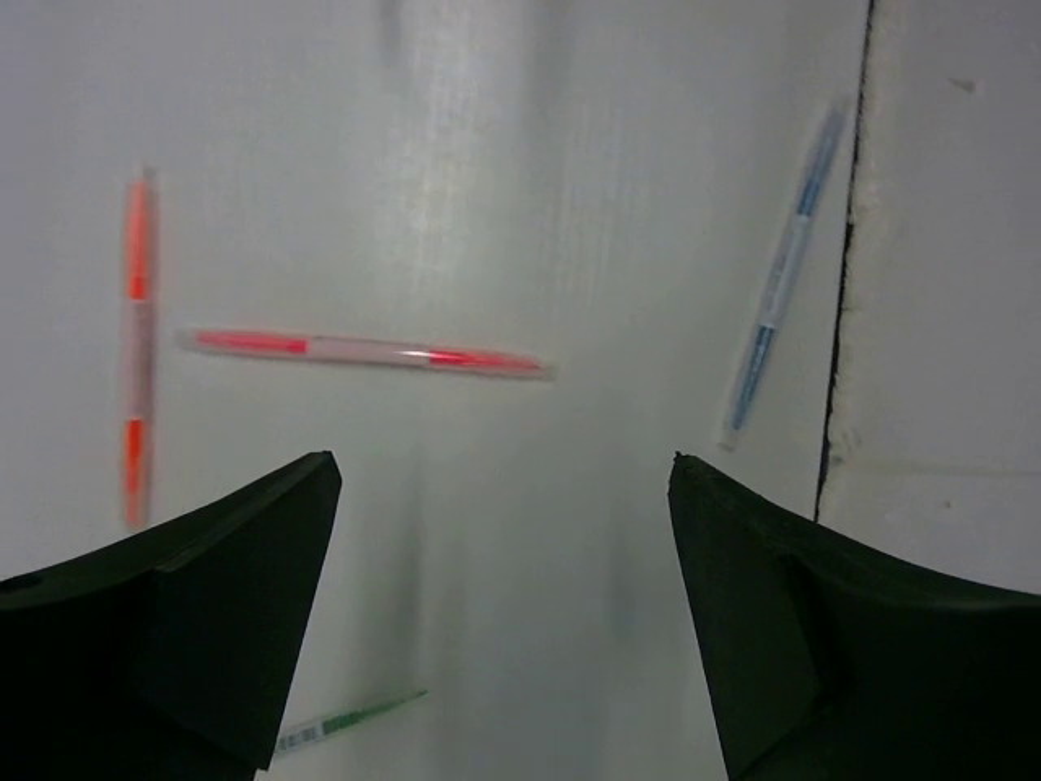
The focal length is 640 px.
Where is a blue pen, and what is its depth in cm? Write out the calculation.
Pixel: (797, 235)
Edge pixels: (726, 445), (841, 99)
Apparent size = √((841 - 726)² + (445 - 99)²) = 365 px
Physical size ≈ 15.2 cm
Depth = focal length × physical size / apparent size = 640 × 15.2 / 365 = 26.7 cm
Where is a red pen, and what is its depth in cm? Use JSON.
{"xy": [139, 231], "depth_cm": 25.2}
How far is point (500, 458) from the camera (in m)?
0.268
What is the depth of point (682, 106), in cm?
25.9
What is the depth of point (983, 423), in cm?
27.4
